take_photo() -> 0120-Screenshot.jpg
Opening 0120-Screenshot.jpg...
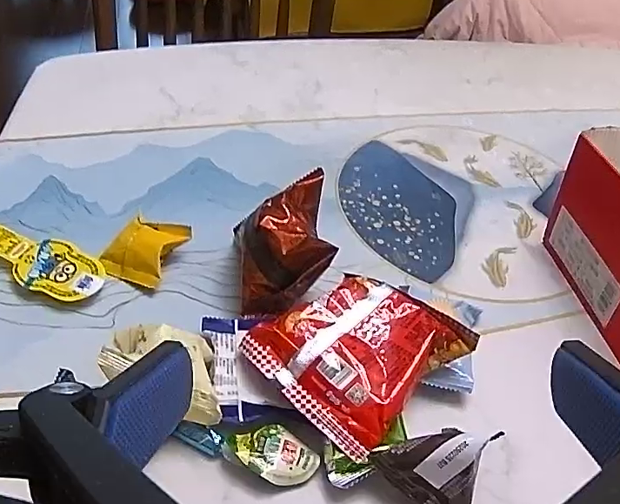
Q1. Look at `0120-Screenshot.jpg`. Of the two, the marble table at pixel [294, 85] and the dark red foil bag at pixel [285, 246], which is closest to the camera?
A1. The dark red foil bag.

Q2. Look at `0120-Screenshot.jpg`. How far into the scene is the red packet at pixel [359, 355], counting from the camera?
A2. About 36.2 cm.

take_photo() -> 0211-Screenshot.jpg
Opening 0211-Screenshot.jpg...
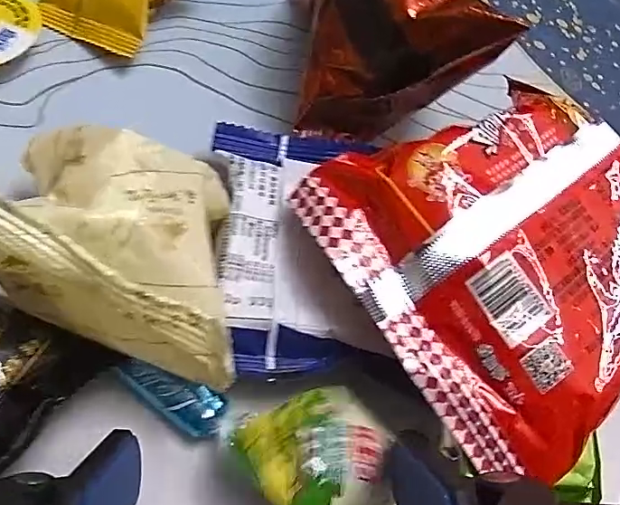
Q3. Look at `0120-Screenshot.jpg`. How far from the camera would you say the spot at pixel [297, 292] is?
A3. About 42.5 cm.

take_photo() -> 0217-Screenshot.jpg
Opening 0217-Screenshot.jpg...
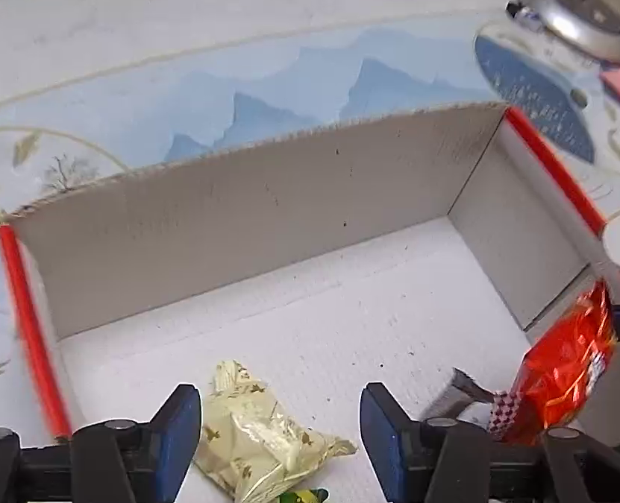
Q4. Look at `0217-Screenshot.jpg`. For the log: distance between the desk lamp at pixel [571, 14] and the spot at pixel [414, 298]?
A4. About 49.3 cm.

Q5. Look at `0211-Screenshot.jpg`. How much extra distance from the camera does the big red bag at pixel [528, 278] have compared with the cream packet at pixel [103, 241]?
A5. About 2.2 cm.

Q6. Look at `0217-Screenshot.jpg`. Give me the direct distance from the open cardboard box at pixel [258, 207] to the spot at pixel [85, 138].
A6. About 16.9 cm.

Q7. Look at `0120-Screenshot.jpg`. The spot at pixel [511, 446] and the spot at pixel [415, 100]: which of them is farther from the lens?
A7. The spot at pixel [415, 100].

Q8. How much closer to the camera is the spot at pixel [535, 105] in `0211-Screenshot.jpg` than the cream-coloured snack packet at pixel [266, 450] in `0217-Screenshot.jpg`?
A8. 4.6 cm.

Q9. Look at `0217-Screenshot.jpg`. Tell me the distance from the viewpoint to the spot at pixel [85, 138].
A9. About 36.8 cm.

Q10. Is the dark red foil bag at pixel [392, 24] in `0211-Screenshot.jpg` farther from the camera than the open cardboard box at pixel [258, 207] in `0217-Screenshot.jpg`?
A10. No.

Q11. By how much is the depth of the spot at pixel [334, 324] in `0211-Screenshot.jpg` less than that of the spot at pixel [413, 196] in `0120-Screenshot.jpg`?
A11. 38.1 cm.

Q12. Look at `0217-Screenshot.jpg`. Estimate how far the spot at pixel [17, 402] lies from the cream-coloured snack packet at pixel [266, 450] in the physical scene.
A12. About 13.9 cm.

